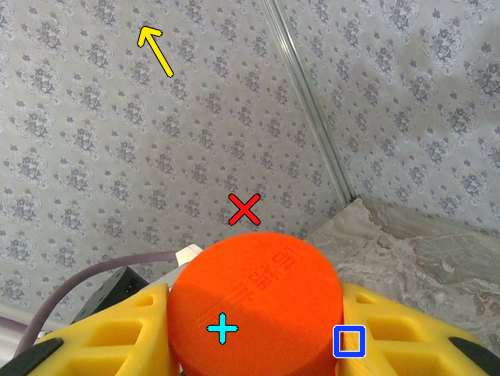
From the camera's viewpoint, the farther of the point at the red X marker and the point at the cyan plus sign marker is the point at the red X marker.
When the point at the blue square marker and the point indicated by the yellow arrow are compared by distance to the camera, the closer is the point at the blue square marker.
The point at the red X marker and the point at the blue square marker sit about 750mm from each other.
